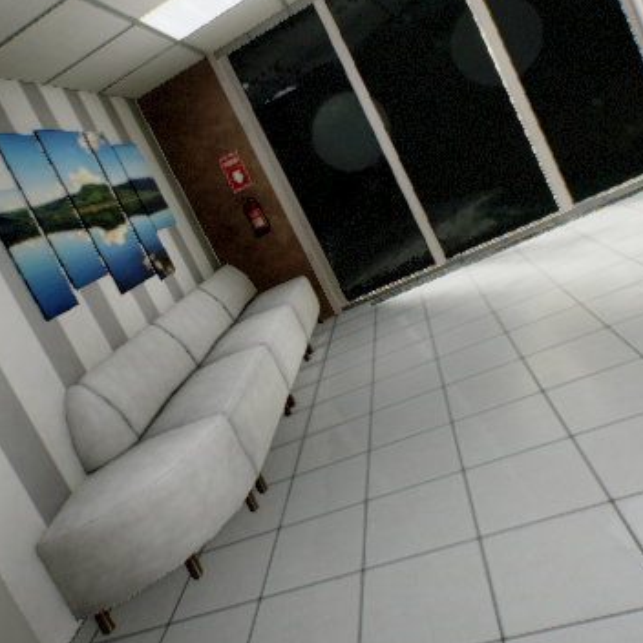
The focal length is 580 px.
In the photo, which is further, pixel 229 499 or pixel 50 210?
pixel 50 210

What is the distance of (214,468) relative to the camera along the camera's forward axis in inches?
124

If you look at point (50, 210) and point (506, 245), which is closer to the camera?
point (50, 210)

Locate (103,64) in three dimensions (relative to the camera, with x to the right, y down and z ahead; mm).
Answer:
(-1941, -2279, 4812)

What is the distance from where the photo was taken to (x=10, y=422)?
295 centimetres

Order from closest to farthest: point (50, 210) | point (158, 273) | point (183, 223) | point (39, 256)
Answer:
point (39, 256) → point (50, 210) → point (158, 273) → point (183, 223)

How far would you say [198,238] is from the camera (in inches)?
259

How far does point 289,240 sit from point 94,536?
4.52 meters

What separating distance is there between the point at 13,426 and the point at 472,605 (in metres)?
2.32

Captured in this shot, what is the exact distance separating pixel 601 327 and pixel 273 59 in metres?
4.53

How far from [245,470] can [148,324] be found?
188 cm

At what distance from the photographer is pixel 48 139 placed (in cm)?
429

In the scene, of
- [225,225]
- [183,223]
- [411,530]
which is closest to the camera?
[411,530]

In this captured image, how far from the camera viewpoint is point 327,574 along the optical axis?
2675mm

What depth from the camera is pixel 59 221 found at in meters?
4.01

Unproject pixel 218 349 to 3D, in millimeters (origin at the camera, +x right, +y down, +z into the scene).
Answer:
(-900, 227, 4911)

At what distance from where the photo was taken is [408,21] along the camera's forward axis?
6133 millimetres

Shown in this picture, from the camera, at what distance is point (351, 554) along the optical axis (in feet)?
8.98

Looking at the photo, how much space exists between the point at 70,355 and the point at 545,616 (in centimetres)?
290

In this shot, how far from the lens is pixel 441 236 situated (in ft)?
22.3

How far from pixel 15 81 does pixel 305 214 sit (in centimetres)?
349

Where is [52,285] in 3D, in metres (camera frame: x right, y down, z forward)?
(-1.80, -0.24, 3.66)

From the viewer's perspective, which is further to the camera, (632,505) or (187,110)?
(187,110)
